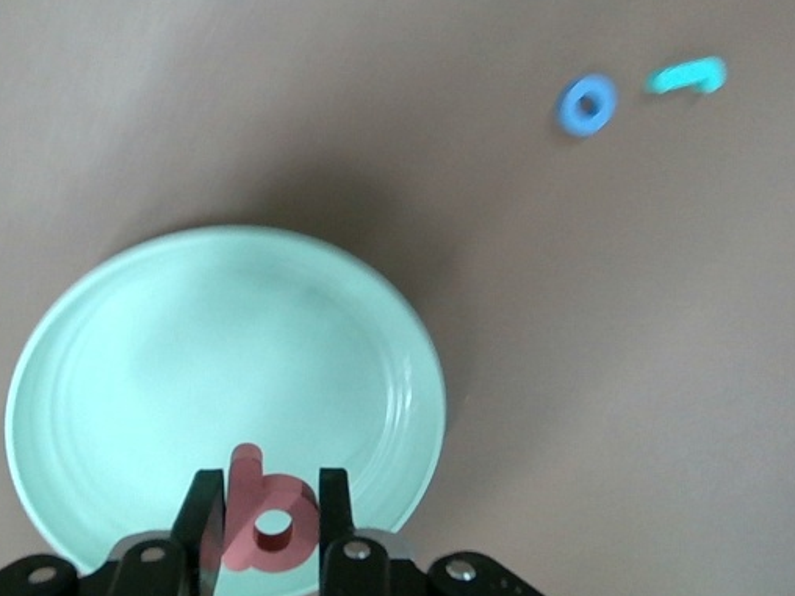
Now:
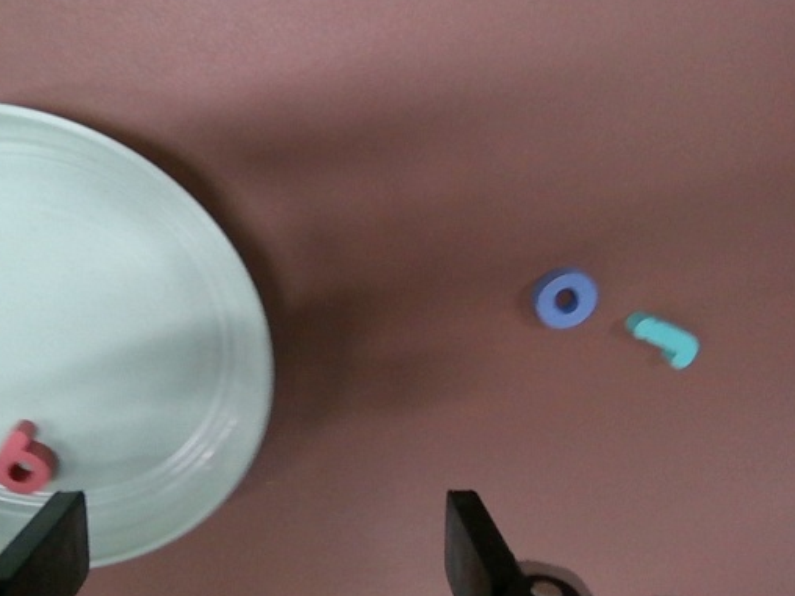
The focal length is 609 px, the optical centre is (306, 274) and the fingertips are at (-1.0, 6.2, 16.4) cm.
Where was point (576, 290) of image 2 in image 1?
[591, 91]
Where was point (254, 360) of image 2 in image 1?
[392, 311]
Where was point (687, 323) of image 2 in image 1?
[697, 50]
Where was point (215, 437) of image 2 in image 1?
[404, 385]
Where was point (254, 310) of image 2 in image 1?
[371, 280]
